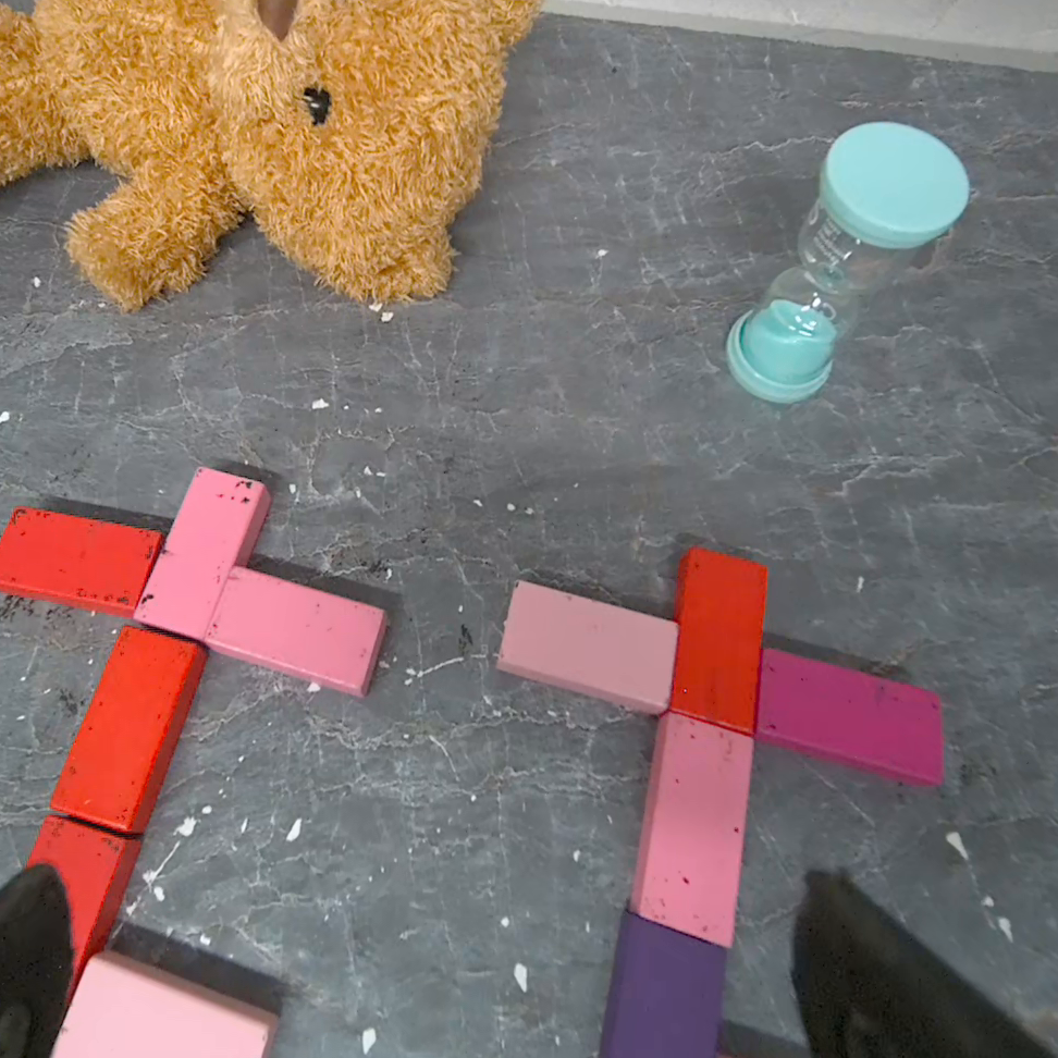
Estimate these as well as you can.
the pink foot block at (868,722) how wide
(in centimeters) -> roughly 3.0 cm
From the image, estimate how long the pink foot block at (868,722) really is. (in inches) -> I make the pink foot block at (868,722) about 2.4 in.
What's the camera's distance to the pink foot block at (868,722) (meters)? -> Close to 0.248 m.
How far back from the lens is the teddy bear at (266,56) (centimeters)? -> About 26.5 cm.
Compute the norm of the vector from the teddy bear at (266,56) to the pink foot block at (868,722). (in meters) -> Approximately 0.303 m.
